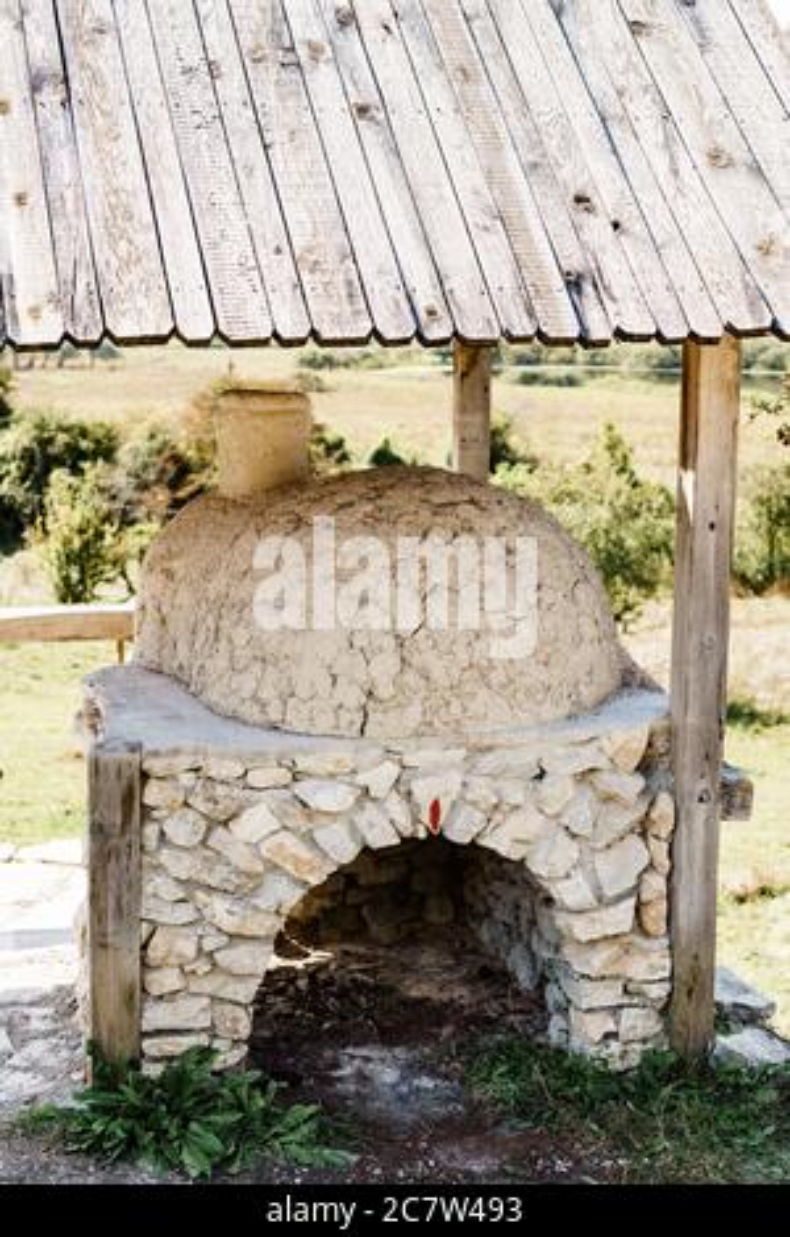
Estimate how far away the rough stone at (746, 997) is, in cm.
700.6
